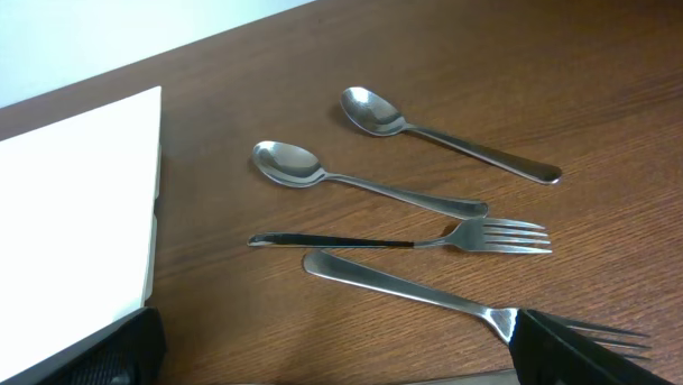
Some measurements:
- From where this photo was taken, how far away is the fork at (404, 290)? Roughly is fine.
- 227 millimeters
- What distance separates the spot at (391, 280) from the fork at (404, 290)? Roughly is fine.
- 10 millimeters
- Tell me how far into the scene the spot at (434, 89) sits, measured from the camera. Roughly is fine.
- 355 millimeters
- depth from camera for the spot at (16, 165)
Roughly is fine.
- 335 millimeters
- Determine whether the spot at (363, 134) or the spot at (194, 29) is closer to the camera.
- the spot at (363, 134)
